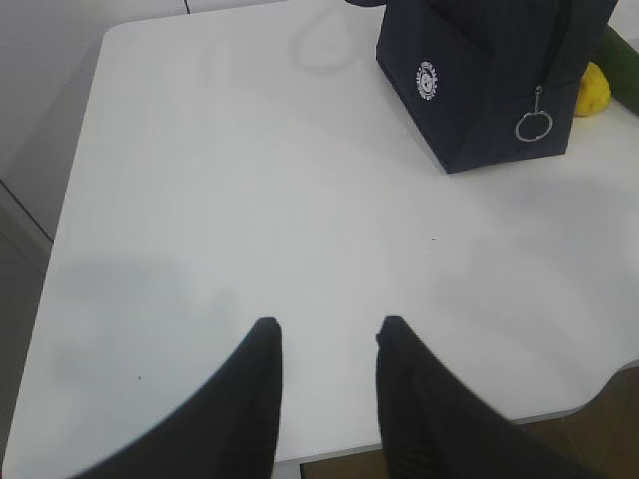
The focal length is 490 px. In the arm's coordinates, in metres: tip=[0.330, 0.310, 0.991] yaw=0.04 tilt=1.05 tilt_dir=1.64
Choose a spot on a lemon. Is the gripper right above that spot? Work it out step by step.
Lemon: at (593, 99)
Going straight down, the gripper lands: below the picture
Gap right in the picture ≈ 0.224 m
Gap up in the picture ≈ 0.307 m
Picture right, in the arm's axes = (cos(yaw), sin(yaw)) = (cos(0.04), sin(0.04)) = (0.999, 0.040)
Picture up, in the arm's axes = (-sin(yaw), cos(yaw)) = (-0.040, 0.999)
Move = gap right * picture right + gap up * picture up = 0.224 * (0.999, 0.040) + 0.307 * (-0.040, 0.999) = (0.211, 0.316) m
New position = tip + move = (0.330, 0.310) + (0.211, 0.316) = (0.541, 0.626) m
Length of the move = sqrt(0.211^2 + 0.316^2) = 0.380 m
Lined up (within 0.02 m)? 0.380 >= 0.02, so no
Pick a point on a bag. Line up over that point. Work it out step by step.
Bag: at (484, 72)
Going straight down, the gripper lands: below the picture
Gap right in the picture ≈ 0.108 m
Gap up in the picture ≈ 0.257 m
Picture right, in the arm's axes = (cos(yaw), sin(yaw)) = (cos(0.04), sin(0.04)) = (0.999, 0.040)
Picture up, in the arm's axes = (-sin(yaw), cos(yaw)) = (-0.040, 0.999)
Move = gap right * picture right + gap up * picture up = 0.108 * (0.999, 0.040) + 0.257 * (-0.040, 0.999) = (0.098, 0.261) m
New position = tip + move = (0.330, 0.310) + (0.098, 0.261) = (0.428, 0.571) m
Length of the move = sqrt(0.098^2 + 0.261^2) = 0.279 m
Lined up already (within 0.02 m)? 0.279 >= 0.02, so no
